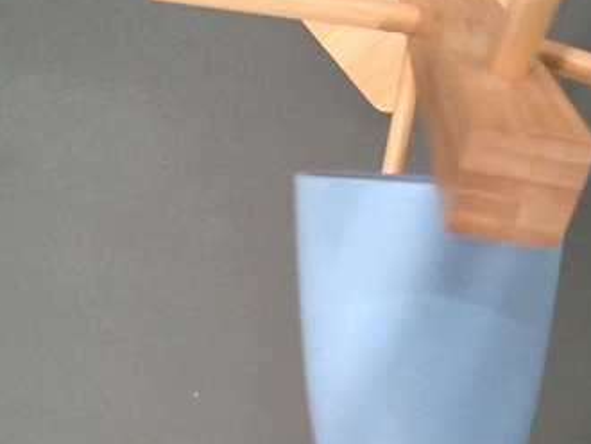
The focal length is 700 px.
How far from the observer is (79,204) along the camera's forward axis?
537mm

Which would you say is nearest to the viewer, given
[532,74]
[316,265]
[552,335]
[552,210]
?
[552,210]

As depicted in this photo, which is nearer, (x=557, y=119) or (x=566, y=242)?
(x=557, y=119)

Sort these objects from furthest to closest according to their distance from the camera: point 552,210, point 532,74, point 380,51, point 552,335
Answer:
point 552,335 > point 380,51 > point 532,74 > point 552,210

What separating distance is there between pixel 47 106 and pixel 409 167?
9.82 inches

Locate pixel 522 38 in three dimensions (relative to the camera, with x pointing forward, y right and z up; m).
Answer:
(0.147, 0.048, 0.039)

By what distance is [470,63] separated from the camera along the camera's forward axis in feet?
0.519

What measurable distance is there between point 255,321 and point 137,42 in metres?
0.233

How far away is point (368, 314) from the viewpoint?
17.5 cm

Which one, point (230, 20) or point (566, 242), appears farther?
point (566, 242)

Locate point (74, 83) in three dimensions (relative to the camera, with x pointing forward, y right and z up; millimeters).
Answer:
(491, -143, 90)

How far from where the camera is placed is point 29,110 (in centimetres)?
50.3

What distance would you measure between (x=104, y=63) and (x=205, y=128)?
0.074 meters

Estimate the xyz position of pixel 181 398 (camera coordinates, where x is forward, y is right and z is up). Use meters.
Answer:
(0.628, -0.101, -0.159)

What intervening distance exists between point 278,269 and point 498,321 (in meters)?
0.393

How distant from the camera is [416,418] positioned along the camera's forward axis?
0.173 meters

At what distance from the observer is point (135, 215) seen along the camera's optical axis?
0.537 meters

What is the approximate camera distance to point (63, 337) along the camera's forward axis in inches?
23.66

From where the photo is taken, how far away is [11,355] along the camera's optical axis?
24.21 inches

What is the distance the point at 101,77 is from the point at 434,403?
1.251ft

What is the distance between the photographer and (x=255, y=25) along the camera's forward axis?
462 mm

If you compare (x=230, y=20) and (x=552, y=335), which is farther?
(x=552, y=335)

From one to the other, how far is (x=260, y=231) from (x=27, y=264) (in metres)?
0.184
